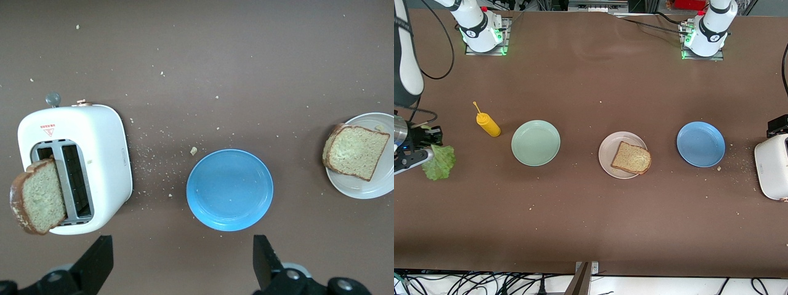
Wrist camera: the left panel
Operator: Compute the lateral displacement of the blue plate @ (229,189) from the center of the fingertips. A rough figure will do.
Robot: The off-center distance of the blue plate @ (229,189) from the gripper centerline is 8 centimetres right.
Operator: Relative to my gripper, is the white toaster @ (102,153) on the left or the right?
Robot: The side of the gripper that the white toaster @ (102,153) is on is the left.
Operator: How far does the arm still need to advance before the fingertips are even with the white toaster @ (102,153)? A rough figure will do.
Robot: The remaining forward travel before the fingers are even with the white toaster @ (102,153) is 24 centimetres.
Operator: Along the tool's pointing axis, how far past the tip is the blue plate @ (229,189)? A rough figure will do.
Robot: Measured along the approach axis, the fingertips are short of the blue plate @ (229,189) by 39 centimetres.
